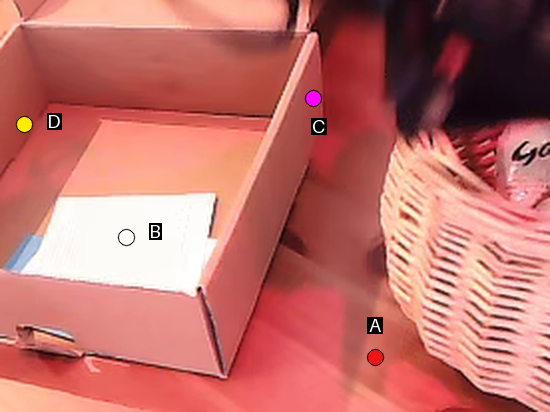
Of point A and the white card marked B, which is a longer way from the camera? white card marked B
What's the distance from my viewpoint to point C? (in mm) 548
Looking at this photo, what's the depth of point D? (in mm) 593
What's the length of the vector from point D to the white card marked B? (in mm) 131
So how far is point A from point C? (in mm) 171
